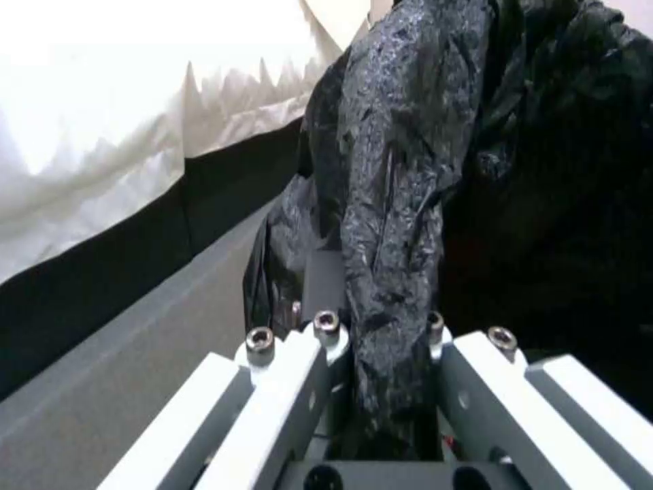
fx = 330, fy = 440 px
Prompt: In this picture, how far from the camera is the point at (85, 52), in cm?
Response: 29.8 centimetres

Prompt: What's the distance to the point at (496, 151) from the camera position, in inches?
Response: 6.3 inches

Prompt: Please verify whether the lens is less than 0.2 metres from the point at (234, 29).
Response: no

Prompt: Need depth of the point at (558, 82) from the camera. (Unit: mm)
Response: 157 millimetres

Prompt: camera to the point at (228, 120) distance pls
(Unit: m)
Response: 0.512 metres

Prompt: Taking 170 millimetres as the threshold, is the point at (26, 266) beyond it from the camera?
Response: yes

